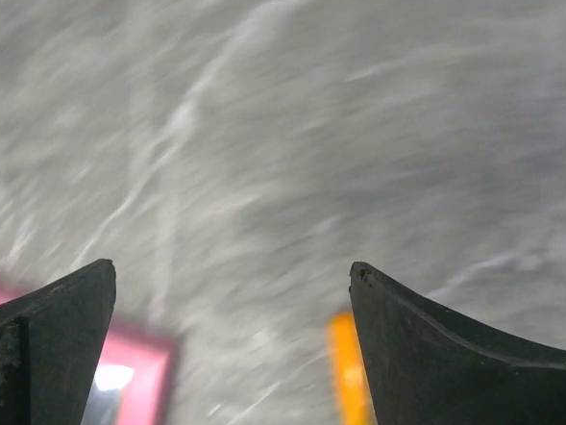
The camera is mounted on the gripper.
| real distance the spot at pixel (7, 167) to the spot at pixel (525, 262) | 31.6 centimeters |
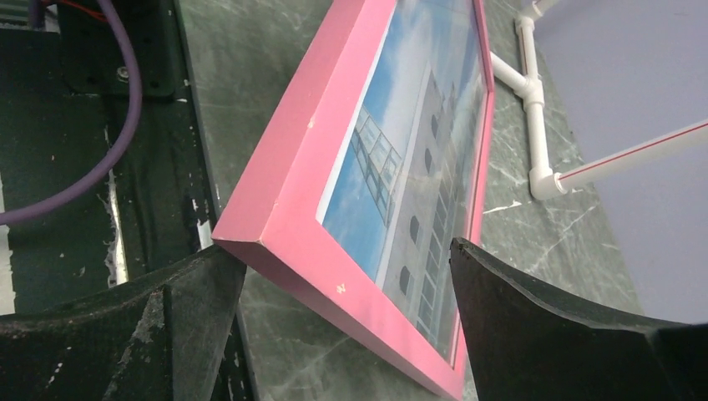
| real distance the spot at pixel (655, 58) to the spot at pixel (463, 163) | 49.4 centimeters |
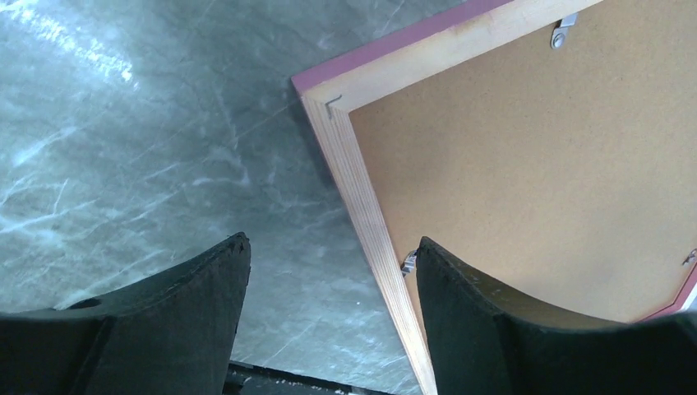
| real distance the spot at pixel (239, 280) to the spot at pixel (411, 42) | 11.6 centimeters |
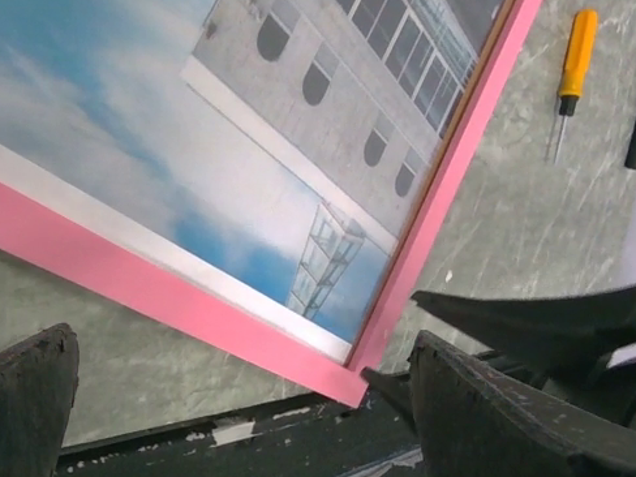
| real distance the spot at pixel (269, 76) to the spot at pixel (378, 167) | 9.8 centimeters |
